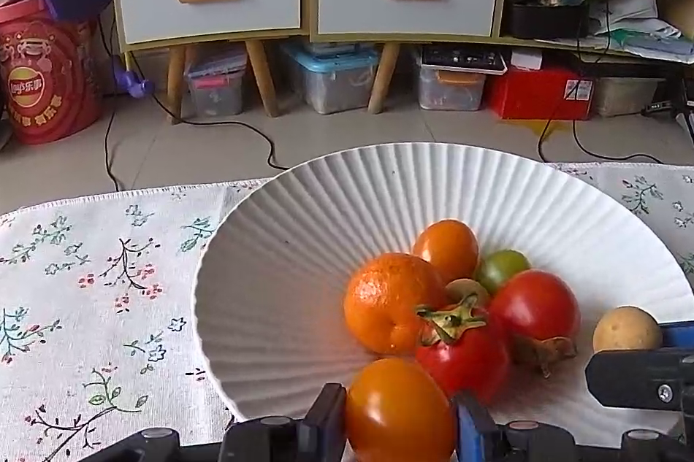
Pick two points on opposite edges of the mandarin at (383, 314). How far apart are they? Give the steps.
Actual size ≈ 4.1 cm
Edge pixels: (363, 347), (420, 257)
Size in pixels = √((420 - 363)² + (347 - 257)²) = 107 px
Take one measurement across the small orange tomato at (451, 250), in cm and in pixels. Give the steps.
Actual size ≈ 3.0 cm
Edge pixels: (426, 227), (474, 272)
Size in pixels = √((474 - 426)² + (272 - 227)²) = 66 px
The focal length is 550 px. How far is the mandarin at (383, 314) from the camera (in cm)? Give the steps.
Depth = focal length × actual size / size in pixels = 550 × 4.1 / 107 = 21.1 cm
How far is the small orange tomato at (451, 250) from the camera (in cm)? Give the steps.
Depth = focal length × actual size / size in pixels = 550 × 3.0 / 66 = 25.0 cm
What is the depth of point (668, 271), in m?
0.23
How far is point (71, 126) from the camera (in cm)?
102.4
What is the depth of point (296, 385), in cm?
18.5
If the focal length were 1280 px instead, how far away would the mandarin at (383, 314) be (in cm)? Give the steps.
Depth = focal length × actual size / size in pixels = 1280 × 4.1 / 107 = 49.0 cm
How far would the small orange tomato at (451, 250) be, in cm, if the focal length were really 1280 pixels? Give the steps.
Depth = focal length × actual size / size in pixels = 1280 × 3.0 / 66 = 58.2 cm
